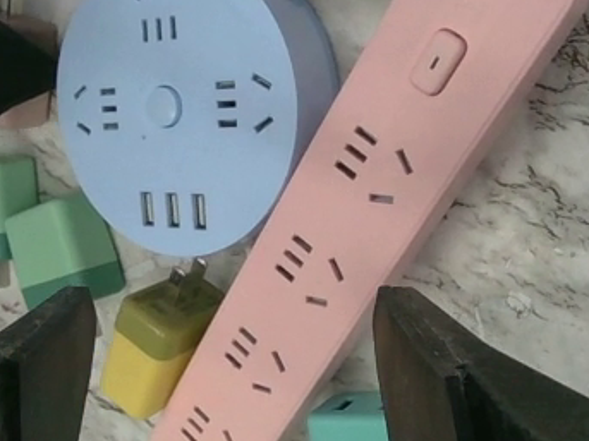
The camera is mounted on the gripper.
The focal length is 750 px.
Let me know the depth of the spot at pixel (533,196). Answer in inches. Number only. 9.1
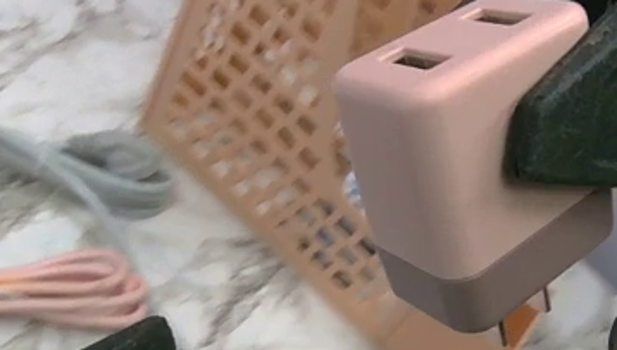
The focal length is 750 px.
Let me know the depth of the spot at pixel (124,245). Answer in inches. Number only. 20.3
